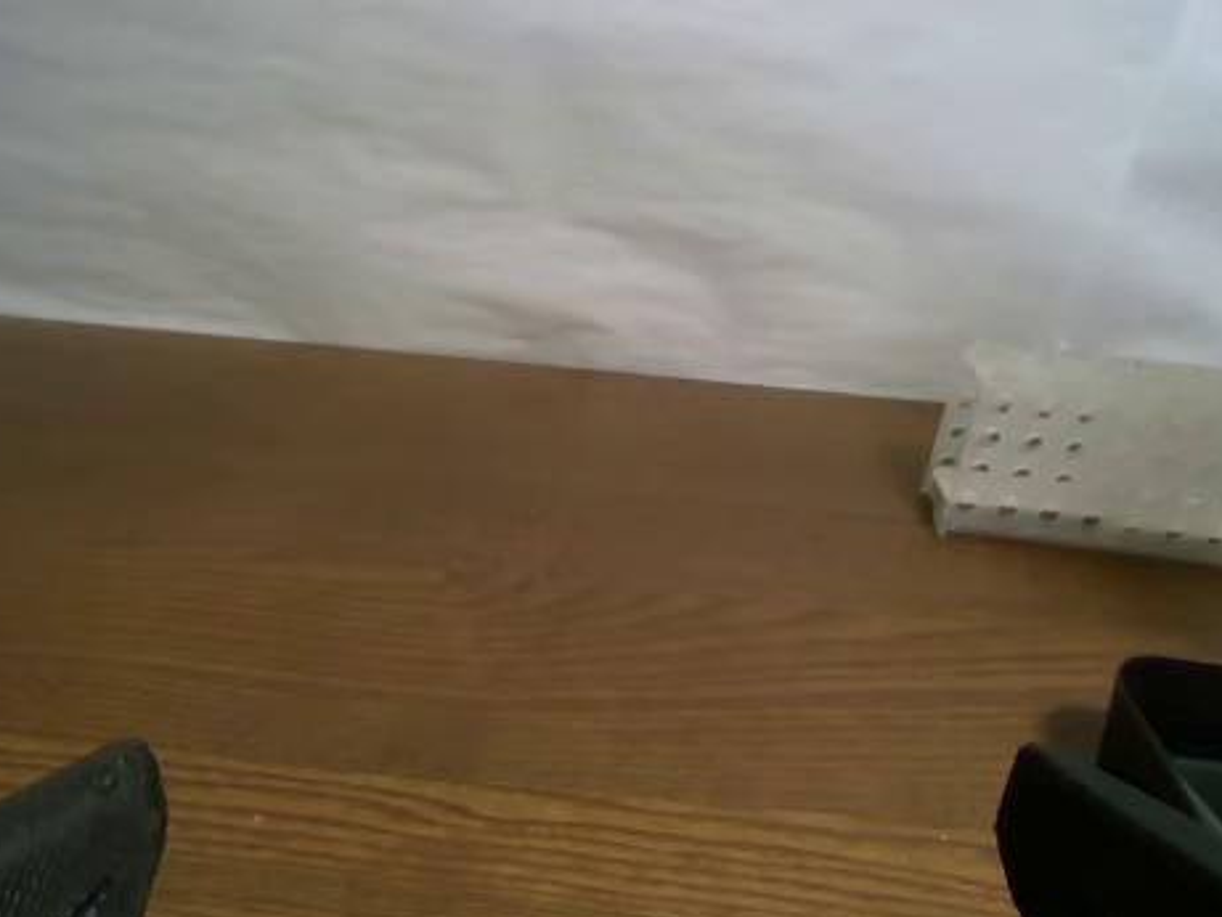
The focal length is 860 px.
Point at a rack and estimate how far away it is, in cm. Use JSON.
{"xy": [1127, 457], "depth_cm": 44.1}
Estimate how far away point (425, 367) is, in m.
0.619
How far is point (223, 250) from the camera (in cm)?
59.7
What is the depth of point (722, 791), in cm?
31.1
